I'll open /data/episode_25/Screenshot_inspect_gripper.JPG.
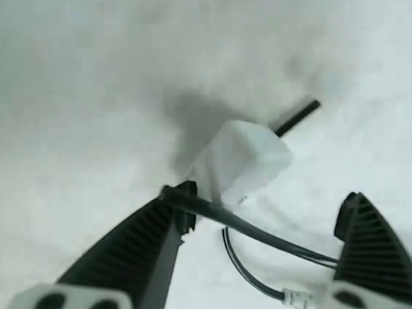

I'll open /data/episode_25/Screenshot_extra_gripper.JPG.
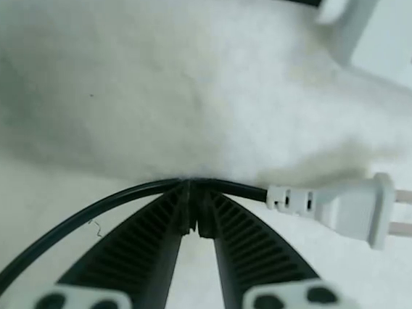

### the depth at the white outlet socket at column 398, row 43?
The depth is 3.8 in.

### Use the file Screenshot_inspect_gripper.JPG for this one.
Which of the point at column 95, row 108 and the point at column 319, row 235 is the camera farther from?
My answer is the point at column 319, row 235.

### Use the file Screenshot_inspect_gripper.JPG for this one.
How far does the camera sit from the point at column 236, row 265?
6.8 in or so.

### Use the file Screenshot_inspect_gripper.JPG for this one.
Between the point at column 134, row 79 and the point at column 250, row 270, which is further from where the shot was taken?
Farther: the point at column 250, row 270

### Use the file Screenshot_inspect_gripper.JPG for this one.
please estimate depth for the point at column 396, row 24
Roughly 5.0 in from the viewpoint.

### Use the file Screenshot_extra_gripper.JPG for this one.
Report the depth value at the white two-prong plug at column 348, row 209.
Roughly 5.0 in.

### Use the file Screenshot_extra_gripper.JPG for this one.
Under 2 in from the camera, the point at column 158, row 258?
no

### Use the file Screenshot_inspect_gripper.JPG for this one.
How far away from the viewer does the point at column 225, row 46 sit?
Close to 5.1 in.

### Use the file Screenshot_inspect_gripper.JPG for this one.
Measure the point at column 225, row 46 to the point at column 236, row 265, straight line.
Roughly 4.3 in in a straight line.

